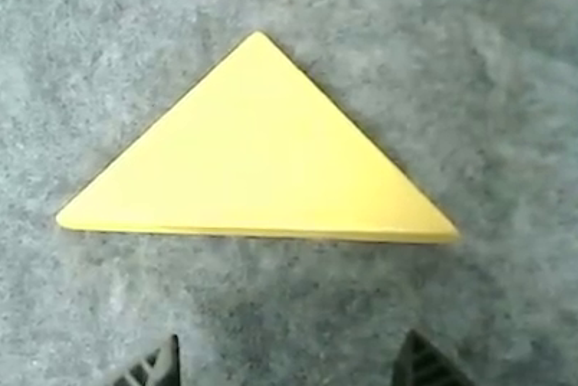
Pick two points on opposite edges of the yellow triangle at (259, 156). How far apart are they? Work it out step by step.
Real span ≈ 4.4 cm
Opposite edges: (257, 234), (264, 33)
Span in the image = sqrt((264 - 257)^2 + (234 - 33)^2) = 201 px
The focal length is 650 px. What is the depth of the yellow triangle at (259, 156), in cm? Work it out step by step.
Distance from the camera = focal length * real span / span in the image = 650 * 4.4 / 201 = 14.2 cm
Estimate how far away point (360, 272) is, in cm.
13.3
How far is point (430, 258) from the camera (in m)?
0.130
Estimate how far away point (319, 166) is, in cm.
13.2
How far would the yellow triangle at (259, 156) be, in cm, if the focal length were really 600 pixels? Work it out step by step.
Distance from the camera = focal length * real span / span in the image = 600 * 4.4 / 201 = 13.1 cm
